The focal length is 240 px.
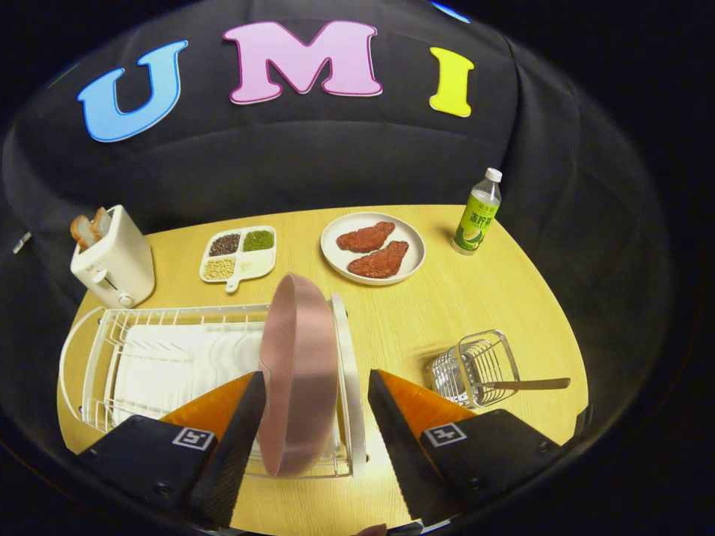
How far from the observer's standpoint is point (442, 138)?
1.881 ft

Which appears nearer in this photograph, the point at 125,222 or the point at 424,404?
the point at 424,404

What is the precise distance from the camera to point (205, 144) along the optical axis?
410 mm

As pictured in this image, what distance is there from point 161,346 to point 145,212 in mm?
470

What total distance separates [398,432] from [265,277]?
0.389 metres

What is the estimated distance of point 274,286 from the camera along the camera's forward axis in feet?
1.321

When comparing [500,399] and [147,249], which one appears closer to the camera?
[500,399]

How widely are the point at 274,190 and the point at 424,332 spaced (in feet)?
1.676

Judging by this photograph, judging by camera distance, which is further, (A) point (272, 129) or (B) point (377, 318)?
(A) point (272, 129)

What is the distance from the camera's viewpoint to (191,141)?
38.7 centimetres

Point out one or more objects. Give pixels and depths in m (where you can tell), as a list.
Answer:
- pink plate (299,372)
- basket (476,368): 0.288 m
- spoon (528,384)
- white rack (163,365): 0.256 m

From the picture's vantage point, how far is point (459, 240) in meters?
0.496

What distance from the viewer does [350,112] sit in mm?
459

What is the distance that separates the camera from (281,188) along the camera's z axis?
1.878 feet

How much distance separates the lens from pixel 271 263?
1.397ft

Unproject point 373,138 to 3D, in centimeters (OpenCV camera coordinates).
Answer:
(5.4, -37.0, 53.3)

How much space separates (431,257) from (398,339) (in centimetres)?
22.0

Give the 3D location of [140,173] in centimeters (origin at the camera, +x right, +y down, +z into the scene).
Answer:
(-52.2, -28.9, 38.0)
